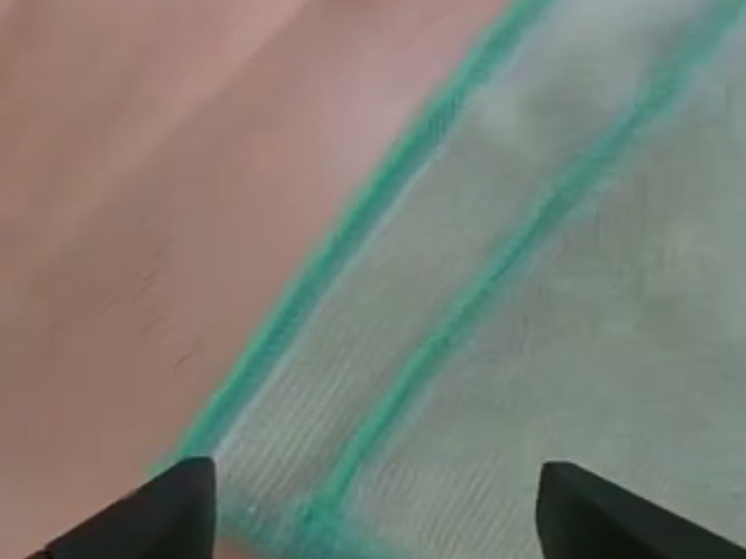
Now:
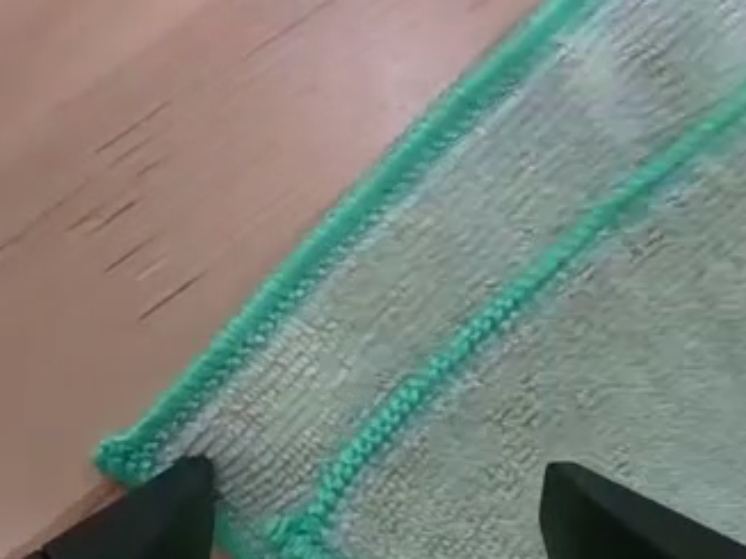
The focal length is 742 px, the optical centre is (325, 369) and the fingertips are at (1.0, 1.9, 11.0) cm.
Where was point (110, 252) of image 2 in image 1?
[141, 319]
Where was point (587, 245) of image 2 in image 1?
[518, 259]
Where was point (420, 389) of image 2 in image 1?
[399, 396]
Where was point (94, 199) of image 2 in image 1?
[125, 278]
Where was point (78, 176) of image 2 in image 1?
[110, 264]
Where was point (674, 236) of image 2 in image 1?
[591, 239]
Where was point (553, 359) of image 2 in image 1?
[508, 356]
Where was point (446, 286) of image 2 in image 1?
[403, 314]
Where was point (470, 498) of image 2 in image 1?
[464, 469]
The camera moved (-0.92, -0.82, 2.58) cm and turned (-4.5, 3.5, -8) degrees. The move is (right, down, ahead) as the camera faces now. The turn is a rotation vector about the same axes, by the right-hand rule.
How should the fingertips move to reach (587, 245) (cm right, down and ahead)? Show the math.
Match in image 1: (518, 259)
Lens distortion: small
Without the rotation = (518, 259) rotated by (4.5, -3.5, 8) degrees = (490, 226)
Shift in x = 490 - 587 = -97 px
Pixels from centre = 490 - 325 = 165 px
Depth = (focal length × move right - pixels from centre × move ahead) / shift = (742 × (-0.92) - 165 × 2.58) / (-97) = (-682.64 - 425.7) / (-97) = -1108.34 / (-97) = 11.4 cm
Right of the camera = (x - centre x) × depth / focal length = (587 - 325) × 11.4 / 742 = 4.0 cm
Down from the camera = (y - centre y) × depth / focal length = (245 - 369) × 11.4 / 742 = -1.9 cm
From the fingertips = (right, down, depth) - fingertips = (4.0, -1.9, 11.4) - (1.0, 1.9, 11.0) = (3.0, -3.8, 0.4) cm
Would the fingertips close on that exact spot? no
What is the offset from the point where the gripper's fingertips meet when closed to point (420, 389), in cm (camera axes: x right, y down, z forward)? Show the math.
Match in image 1: (399, 396)
Lens distortion: small
Without the rotation = (399, 396) rotated by (4.5, -3.5, 8) degrees = (353, 345)
Shift in x = 353 - 420 = -67 px
Pixels from centre = 353 - 325 = 28 px
Depth = (focal length × move right - pixels from centre × move ahead) / shift = (742 × (-0.92) - 28 × 2.58) / (-67) = (-682.64 - 72.24) / (-67) = -754.88 / (-67) = 11.3 cm
Right of the camera = (x - centre x) × depth / focal length = (420 - 325) × 11.3 / 742 = 1.4 cm
Down from the camera = (y - centre y) × depth / focal length = (389 - 369) × 11.3 / 742 = 0.3 cm
From the fingertips = (right, down, depth) - fingertips = (1.4, 0.3, 11.3) - (1.0, 1.9, 11.0) = (0.4, -1.6, 0.3) cm
Would the fingertips close on that exact spot? maybe
